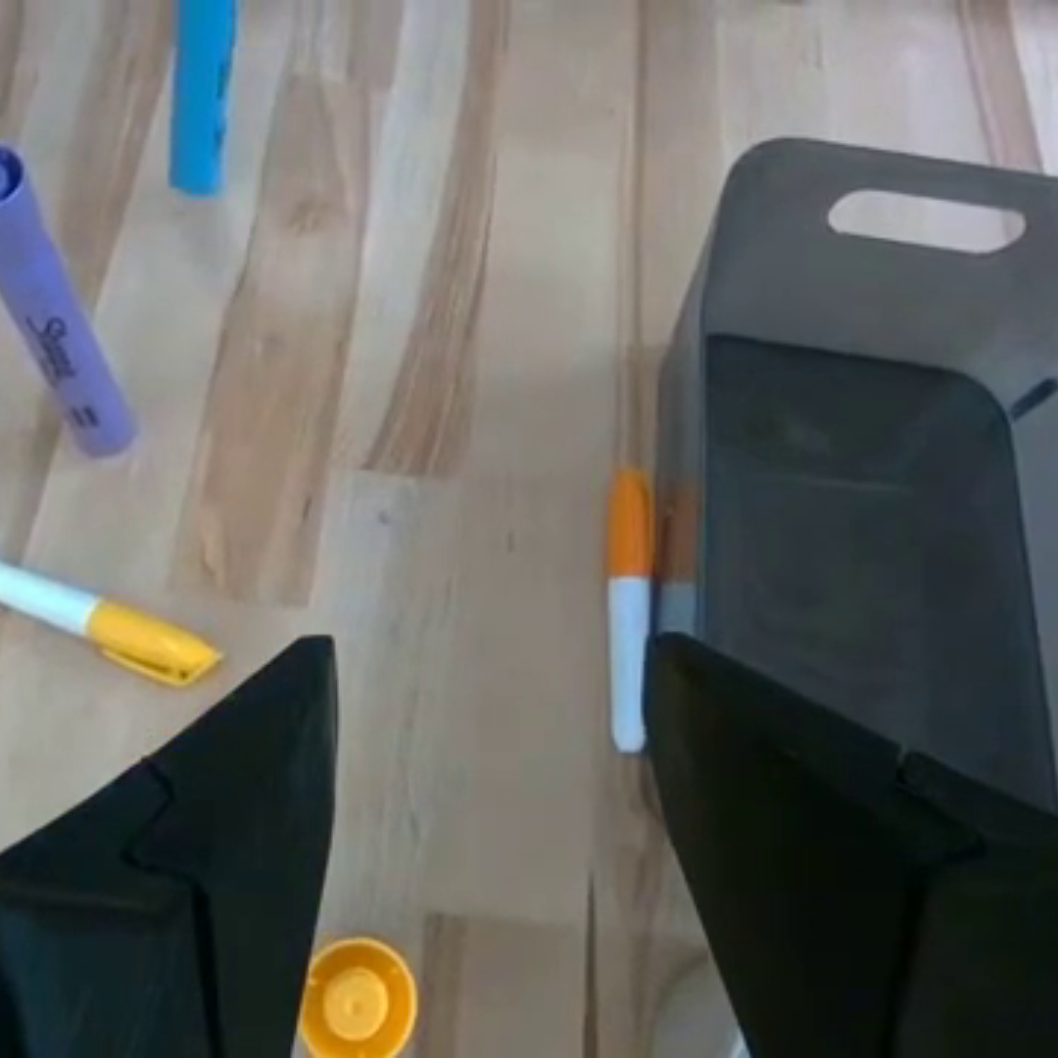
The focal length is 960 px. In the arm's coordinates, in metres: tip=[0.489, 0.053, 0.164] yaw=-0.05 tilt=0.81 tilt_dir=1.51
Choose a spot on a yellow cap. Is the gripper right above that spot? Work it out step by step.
Yellow cap: pixel (348, 1000)
Where the gripper would land: (450, 866)
Offset right in the image ≈ -0.026 m
Offset up in the image ≈ -0.033 m
Image right, in the arm's axes = (cos(yaw), sin(yaw)) = (cos(-0.05), sin(-0.05)) = (0.999, -0.050)
Image up, in the arm's axes = (-sin(yaw), cos(yaw)) = (0.050, 0.999)
Move = offset right * image right + offset up * image up = -0.026 * (0.999, -0.050) + (-0.033) * (0.050, 0.999) = (-0.028, -0.032) m
Target = tip + move = (0.489, 0.053) + (-0.028, -0.032) = (0.461, 0.021) m
Length of the move = sqrt((-0.028)^2 + (-0.032)^2) = 0.043 m
Lined up (within 0.02 m)? 0.043 >= 0.02, so no
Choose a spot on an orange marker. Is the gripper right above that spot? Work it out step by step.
Orange marker: pixel (630, 603)
Where the gripper would land: (450, 866)
Offset right in the image ≈ 0.053 m
Offset up in the image ≈ 0.074 m
Image right, in the arm's axes = (cos(yaw), sin(yaw)) = (cos(-0.05), sin(-0.05)) = (0.999, -0.050)
Image up, in the arm's axes = (-sin(yaw), cos(yaw)) = (0.050, 0.999)
Move = offset right * image right + offset up * image up = 0.053 * (0.999, -0.050) + 0.074 * (0.050, 0.999) = (0.057, 0.071) m
Target = tip + move = (0.489, 0.053) + (0.057, 0.071) = (0.546, 0.124) m
Length of the move = sqrt(0.057^2 + 0.071^2) = 0.091 m
Lined up (within 0.02 m)? 0.091 >= 0.02, so no
